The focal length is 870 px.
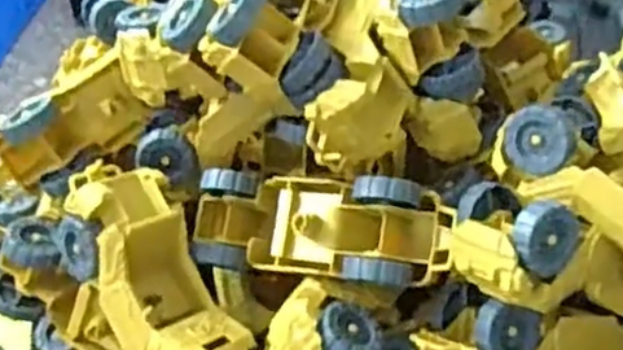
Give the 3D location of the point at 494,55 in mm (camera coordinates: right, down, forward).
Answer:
(131, -86, 613)

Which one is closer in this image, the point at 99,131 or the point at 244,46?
the point at 244,46

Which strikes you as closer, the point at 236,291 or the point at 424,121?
the point at 424,121

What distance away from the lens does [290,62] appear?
499 mm

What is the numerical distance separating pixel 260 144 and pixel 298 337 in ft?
0.51

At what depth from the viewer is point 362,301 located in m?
0.52

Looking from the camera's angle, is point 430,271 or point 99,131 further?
point 99,131

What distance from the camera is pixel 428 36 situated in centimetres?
50.4

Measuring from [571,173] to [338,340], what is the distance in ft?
0.52

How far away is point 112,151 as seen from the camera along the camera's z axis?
2.083 ft

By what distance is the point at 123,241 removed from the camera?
50.6cm

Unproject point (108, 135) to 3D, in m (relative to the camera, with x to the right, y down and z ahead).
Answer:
(-0.144, -0.028, 0.628)

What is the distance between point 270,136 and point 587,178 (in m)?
0.23

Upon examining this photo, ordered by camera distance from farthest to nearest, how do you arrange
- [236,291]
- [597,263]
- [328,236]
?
[236,291] → [328,236] → [597,263]

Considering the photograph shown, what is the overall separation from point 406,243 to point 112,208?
17.4cm

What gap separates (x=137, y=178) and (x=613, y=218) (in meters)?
0.28

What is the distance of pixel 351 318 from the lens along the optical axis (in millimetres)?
499

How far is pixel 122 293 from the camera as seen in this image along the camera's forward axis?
0.51 meters

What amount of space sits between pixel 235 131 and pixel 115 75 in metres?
0.10

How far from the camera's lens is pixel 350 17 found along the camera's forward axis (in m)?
0.53

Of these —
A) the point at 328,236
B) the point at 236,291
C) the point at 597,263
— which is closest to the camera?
the point at 597,263

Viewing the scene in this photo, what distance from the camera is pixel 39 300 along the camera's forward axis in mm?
595

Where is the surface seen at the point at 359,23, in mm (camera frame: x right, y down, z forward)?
(29, -91, 522)
